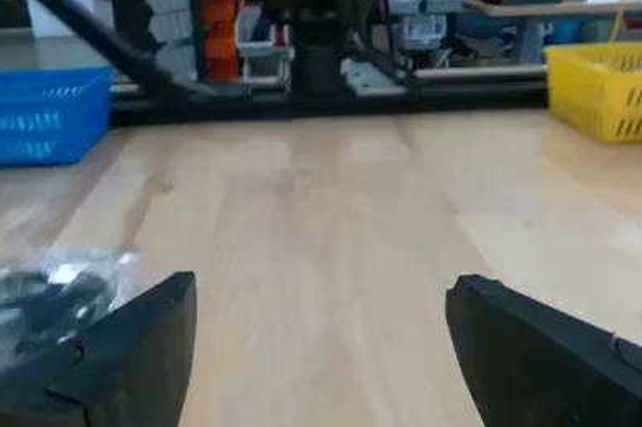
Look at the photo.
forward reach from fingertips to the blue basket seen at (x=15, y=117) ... 29.9 centimeters
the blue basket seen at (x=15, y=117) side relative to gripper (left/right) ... left
